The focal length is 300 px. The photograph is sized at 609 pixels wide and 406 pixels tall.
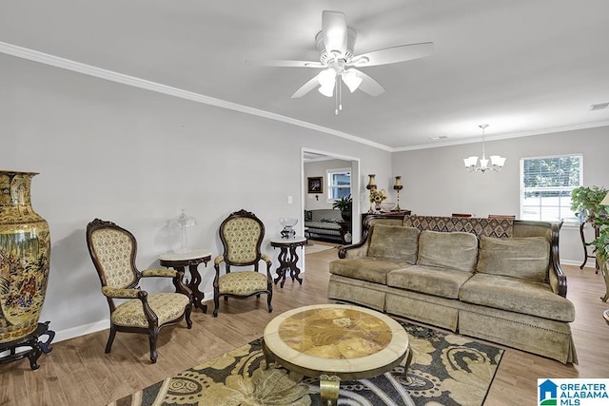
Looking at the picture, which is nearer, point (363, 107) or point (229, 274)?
point (229, 274)

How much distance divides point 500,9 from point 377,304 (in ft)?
9.63

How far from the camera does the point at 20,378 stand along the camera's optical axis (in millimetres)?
2201

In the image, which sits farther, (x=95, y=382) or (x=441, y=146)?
(x=441, y=146)

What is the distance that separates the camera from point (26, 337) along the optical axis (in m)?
2.24

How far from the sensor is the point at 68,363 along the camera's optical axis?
2.40 metres

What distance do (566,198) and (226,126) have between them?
20.8 feet

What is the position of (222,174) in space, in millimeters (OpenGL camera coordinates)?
(-1126, 391, -4039)

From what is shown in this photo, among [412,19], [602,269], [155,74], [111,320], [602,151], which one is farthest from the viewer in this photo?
[602,151]

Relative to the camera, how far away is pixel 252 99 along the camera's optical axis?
3.89 m

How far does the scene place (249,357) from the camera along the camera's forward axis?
2.45 meters

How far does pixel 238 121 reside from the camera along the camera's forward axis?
4211 mm

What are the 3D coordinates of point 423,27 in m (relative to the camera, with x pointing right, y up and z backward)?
(0.90, 1.33, -2.23)

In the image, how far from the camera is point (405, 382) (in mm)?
2105

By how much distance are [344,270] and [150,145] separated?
108 inches

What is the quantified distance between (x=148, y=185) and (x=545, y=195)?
23.0 ft

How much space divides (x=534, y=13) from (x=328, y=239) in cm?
703

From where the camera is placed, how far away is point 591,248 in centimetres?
520

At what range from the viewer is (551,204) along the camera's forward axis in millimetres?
5812

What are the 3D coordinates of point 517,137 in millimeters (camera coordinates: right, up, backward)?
(4353, 1344, -6043)

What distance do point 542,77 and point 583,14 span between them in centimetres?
129

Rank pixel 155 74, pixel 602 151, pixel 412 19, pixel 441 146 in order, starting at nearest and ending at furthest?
pixel 412 19 → pixel 155 74 → pixel 602 151 → pixel 441 146
